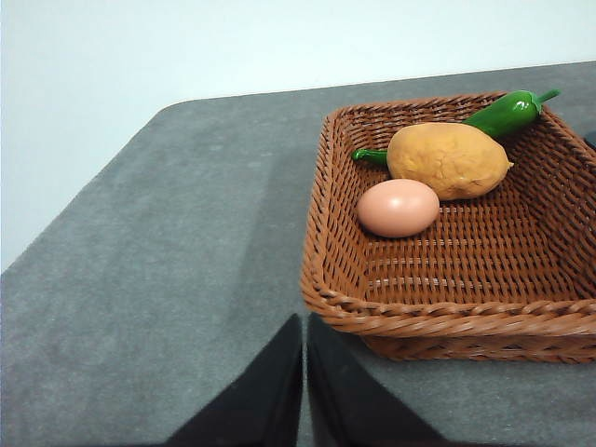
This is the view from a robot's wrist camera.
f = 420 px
### how wide would u say the egg is
Roughly is fine. Spell it out.
two inches

### How far away does the orange fruit sit from the point where this was shot? Roughly is fine. Spell it out.
thirteen inches

### Which is nearest the camera out of the egg and the wicker basket?
the wicker basket

